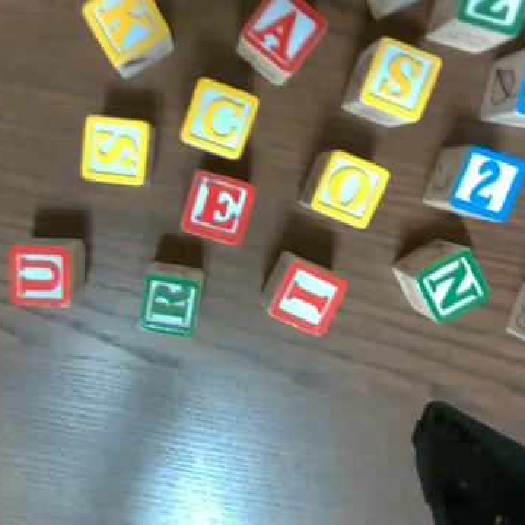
**If the yellow cube at pixel <117, 137> must end up exactly halfway across the photo, which way does it travel, left or right?**
Right

**Would nudging the yellow cube at pixel <117, 137> leftward in the camera's view give it more room from the yellow-framed cube at pixel <223, 107>?**
Yes

